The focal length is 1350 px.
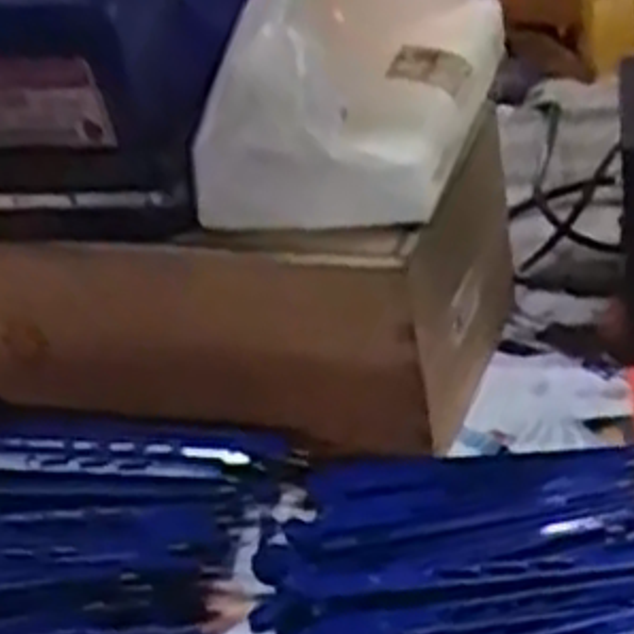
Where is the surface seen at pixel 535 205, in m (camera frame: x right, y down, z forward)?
(0.110, -0.056, 0.680)

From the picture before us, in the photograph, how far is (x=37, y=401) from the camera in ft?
1.917

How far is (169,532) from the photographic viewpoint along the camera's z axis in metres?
0.495

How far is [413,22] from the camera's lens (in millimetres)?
573

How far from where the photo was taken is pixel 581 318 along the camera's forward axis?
2.029 feet

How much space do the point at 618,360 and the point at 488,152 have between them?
0.347 ft

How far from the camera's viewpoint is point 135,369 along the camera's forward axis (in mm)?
553

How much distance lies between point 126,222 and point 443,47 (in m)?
0.151

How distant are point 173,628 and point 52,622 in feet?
0.135

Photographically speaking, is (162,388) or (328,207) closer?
(328,207)

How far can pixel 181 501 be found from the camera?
1.671ft

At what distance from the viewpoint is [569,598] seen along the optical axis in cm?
42.2

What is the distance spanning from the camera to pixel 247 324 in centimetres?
51.5

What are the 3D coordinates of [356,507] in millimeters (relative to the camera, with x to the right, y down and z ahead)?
(15, 72, 511)

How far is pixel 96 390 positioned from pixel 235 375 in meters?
0.067

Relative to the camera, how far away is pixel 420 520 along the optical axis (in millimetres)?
484

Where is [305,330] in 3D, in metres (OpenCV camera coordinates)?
(-0.004, 0.005, 0.512)

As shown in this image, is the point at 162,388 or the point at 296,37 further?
the point at 162,388

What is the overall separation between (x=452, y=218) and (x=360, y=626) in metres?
0.176

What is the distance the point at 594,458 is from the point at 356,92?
0.167 m
